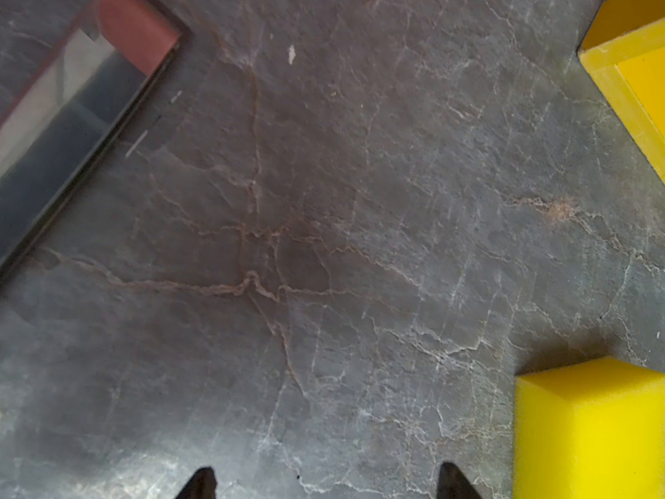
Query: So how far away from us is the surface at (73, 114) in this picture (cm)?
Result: That's 9.7 centimetres.
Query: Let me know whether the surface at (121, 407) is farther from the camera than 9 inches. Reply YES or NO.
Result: NO
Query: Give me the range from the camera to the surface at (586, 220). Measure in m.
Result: That's 0.201 metres.
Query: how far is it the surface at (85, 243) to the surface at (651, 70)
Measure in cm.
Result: About 25.3 centimetres apart.
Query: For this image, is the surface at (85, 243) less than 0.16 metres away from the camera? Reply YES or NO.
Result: YES
